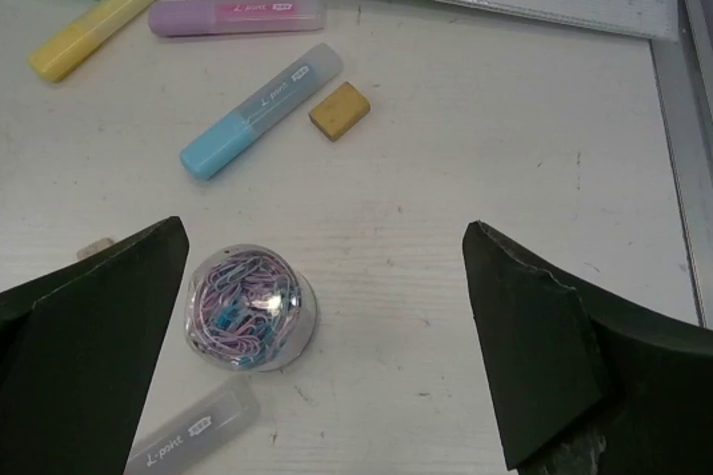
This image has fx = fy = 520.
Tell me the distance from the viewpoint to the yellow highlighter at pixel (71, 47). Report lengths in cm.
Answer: 34.6 cm.
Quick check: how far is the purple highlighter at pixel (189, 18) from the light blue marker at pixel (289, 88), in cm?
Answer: Around 8.8 cm, point to point.
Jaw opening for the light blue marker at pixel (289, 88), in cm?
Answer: About 2.1 cm.
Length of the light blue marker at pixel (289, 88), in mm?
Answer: I'd say 118 mm.
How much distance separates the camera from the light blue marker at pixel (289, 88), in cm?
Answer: It's 32.5 cm away.
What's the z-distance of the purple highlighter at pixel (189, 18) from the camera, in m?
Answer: It's about 0.346 m away.
